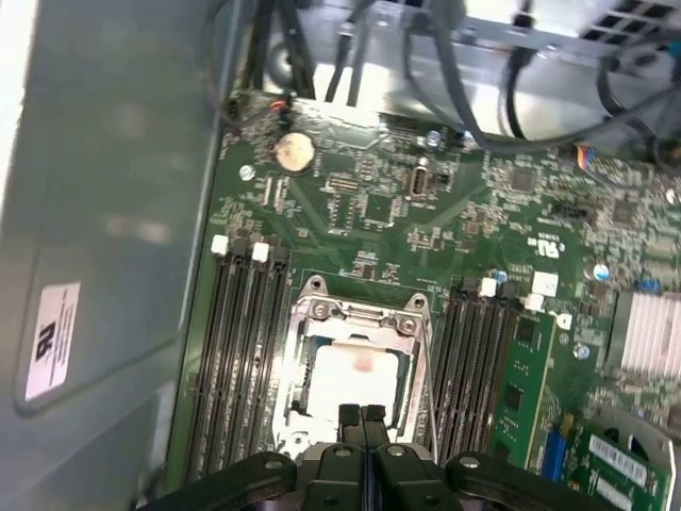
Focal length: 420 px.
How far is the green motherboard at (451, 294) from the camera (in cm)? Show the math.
Physical span ~ 24.9 cm
Edges: (195, 294), (662, 294)
Span in the image = 662 - 195 = 467 px
Distance = focal length * physical span / span in the image = 420 * 24.9 / 467 = 22.4 cm
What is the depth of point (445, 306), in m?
0.226
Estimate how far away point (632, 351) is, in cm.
21.8
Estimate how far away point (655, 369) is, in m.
0.221
